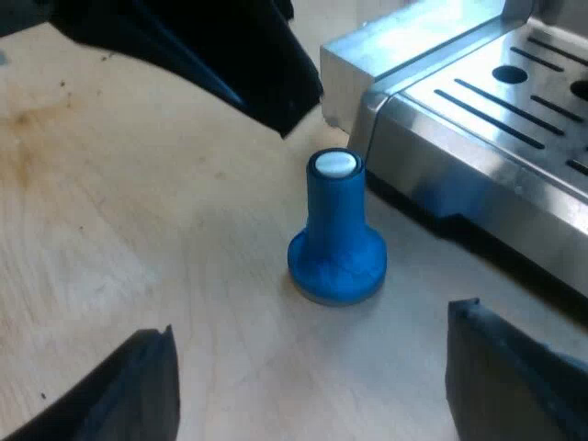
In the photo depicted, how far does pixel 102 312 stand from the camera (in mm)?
284

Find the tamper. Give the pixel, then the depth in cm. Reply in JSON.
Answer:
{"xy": [335, 234], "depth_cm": 25.7}

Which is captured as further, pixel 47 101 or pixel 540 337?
pixel 47 101

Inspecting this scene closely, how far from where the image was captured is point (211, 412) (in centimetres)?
24.2

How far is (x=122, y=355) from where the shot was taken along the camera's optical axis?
97 millimetres

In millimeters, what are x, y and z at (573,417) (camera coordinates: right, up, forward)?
(34, -24, 71)

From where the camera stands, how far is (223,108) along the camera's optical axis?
0.404m

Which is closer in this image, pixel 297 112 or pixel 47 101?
pixel 297 112

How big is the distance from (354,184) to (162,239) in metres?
0.130

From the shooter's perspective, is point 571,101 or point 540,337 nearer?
point 540,337

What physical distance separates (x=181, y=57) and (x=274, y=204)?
6.75 inches

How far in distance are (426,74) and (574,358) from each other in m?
0.166

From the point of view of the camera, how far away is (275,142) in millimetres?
372

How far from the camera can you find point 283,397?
9.65 inches

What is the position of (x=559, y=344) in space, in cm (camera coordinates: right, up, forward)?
(11.6, -5.2, 25.4)

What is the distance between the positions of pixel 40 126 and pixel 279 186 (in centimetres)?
18.8

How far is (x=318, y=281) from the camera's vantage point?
0.270 meters

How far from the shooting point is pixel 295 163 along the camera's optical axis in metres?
0.355
